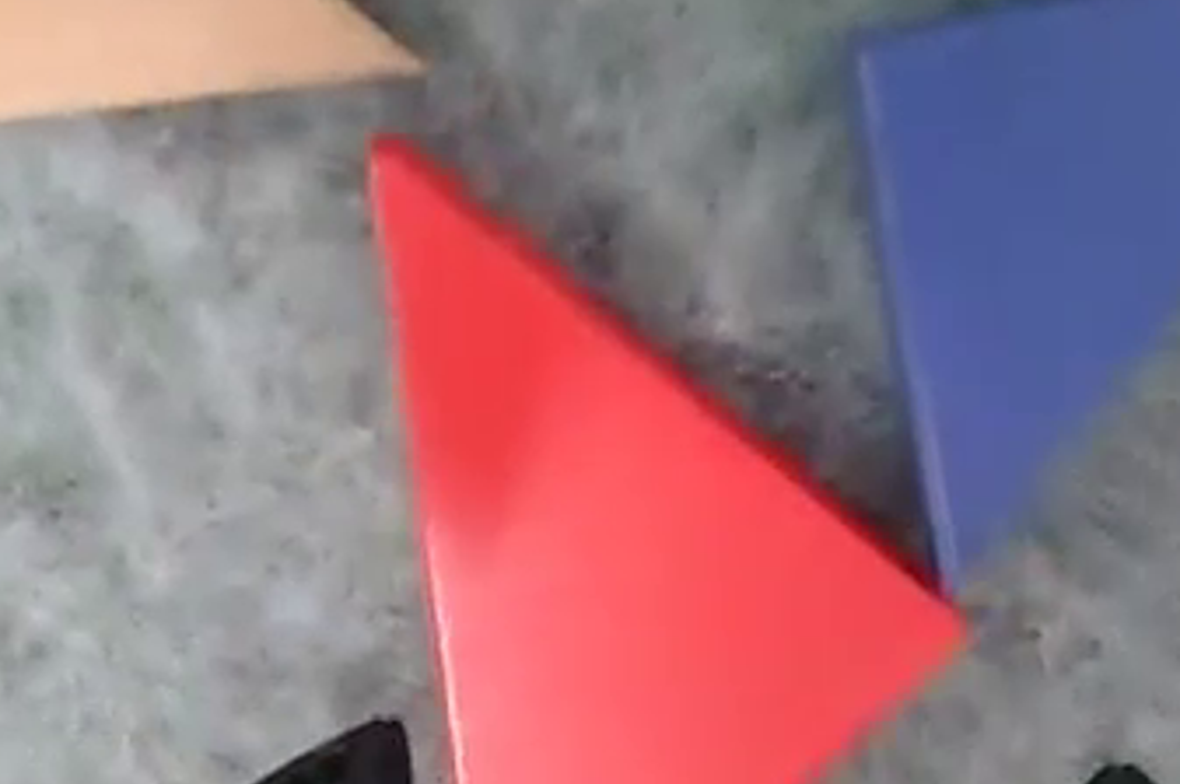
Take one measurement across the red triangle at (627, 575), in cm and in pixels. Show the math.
Actual size ≈ 4.0 cm
Opposite edges: (428, 602), (880, 543)
Apparent size = √((880 - 428)² + (602 - 543)²) = 456 px
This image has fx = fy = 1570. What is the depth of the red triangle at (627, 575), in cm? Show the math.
Depth = focal length · actual size / apparent size = 1570 · 4.0 / 456 = 13.8 cm
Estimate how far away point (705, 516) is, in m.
0.135
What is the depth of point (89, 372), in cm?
14.4
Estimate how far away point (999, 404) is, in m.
0.131
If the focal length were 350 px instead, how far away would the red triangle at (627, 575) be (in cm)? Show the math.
Depth = focal length · actual size / apparent size = 350 · 4.0 / 456 = 3.1 cm
